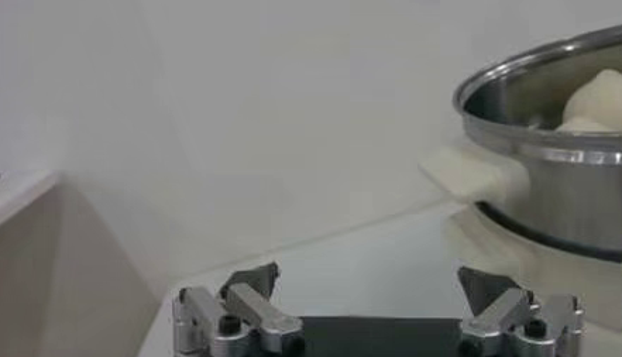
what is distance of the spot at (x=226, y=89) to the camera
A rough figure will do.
From where the picture was taken, the spot at (x=226, y=89) is about 24 in away.
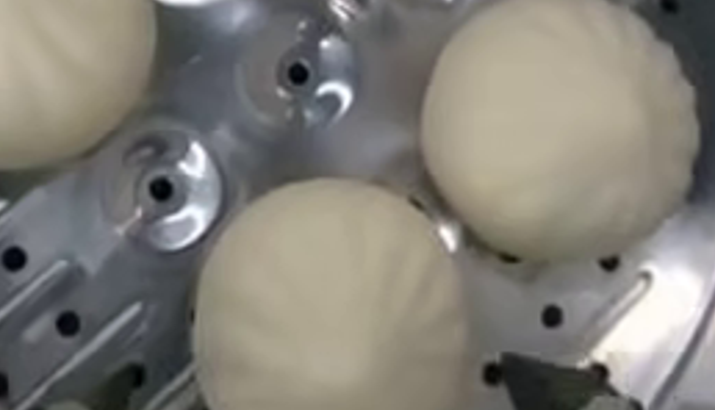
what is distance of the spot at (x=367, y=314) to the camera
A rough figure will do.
From where the picture was taken, the spot at (x=367, y=314) is about 8 in away.
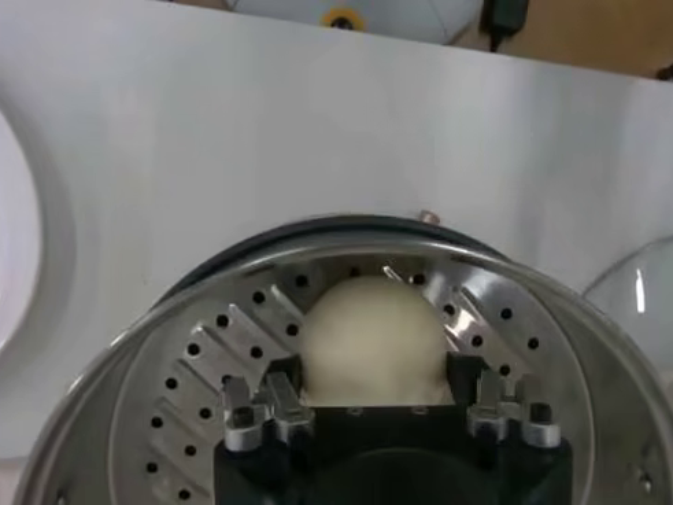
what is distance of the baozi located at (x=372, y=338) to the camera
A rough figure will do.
From where the picture was taken, the baozi located at (x=372, y=338) is about 9 in away.
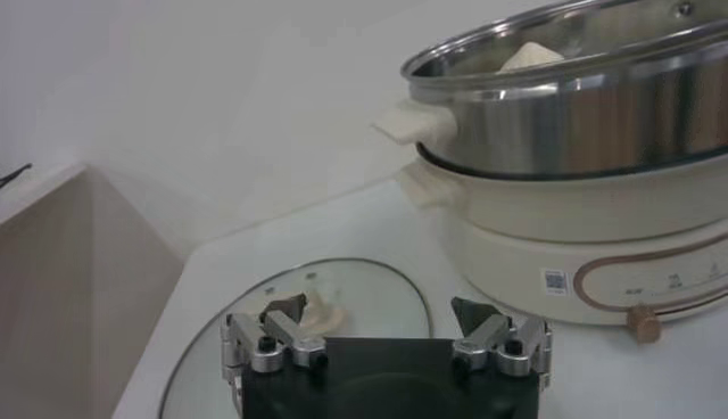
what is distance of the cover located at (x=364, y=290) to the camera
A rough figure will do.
From where the picture was taken, the cover located at (x=364, y=290) is about 17 in away.
